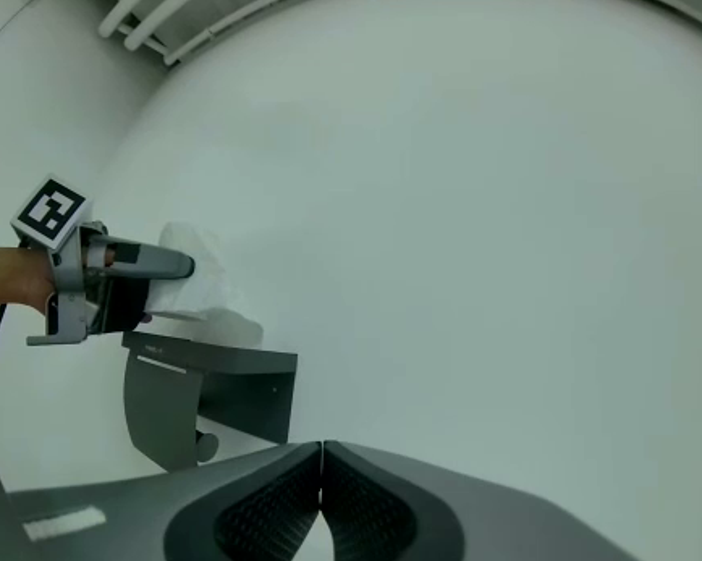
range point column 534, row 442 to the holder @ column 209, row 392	0.41m.
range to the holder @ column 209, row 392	0.29m.
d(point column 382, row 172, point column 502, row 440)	0.35m.
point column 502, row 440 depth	0.20m.
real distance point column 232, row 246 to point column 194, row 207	0.15m.
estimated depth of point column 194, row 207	0.40m.
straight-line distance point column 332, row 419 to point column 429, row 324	0.15m.
